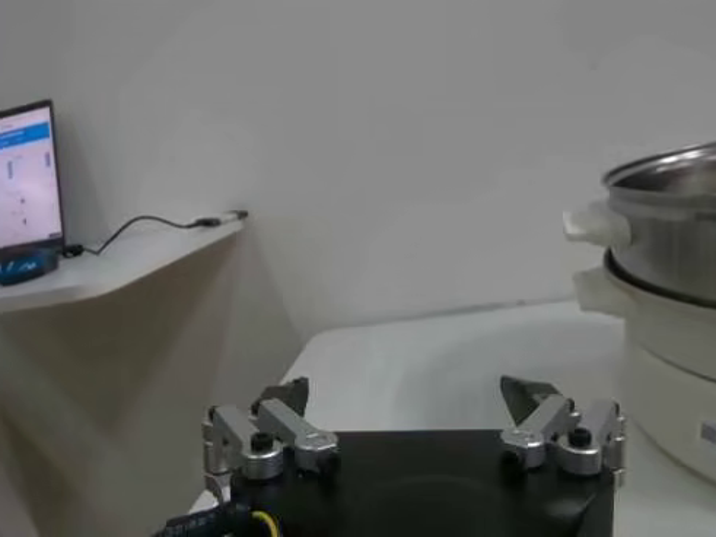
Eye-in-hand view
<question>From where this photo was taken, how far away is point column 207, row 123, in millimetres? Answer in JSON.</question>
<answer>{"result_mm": 744}</answer>
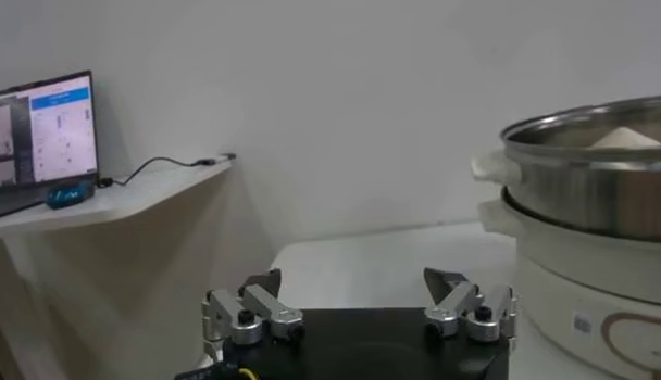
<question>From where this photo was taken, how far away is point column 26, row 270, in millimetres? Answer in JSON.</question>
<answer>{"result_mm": 949}</answer>
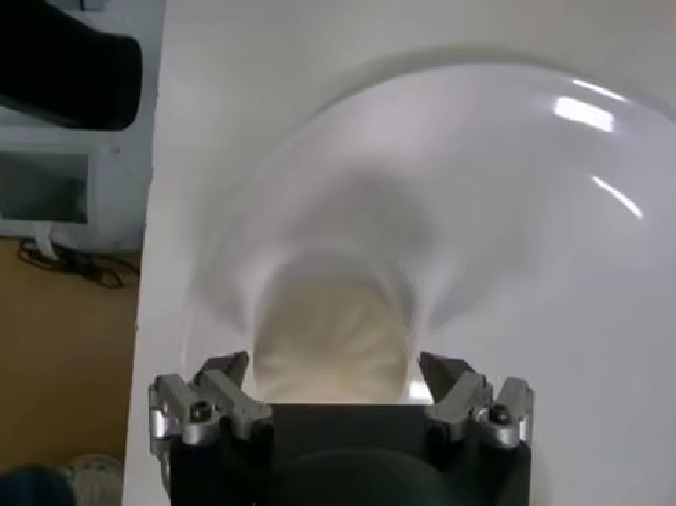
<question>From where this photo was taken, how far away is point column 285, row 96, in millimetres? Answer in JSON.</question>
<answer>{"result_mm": 267}</answer>
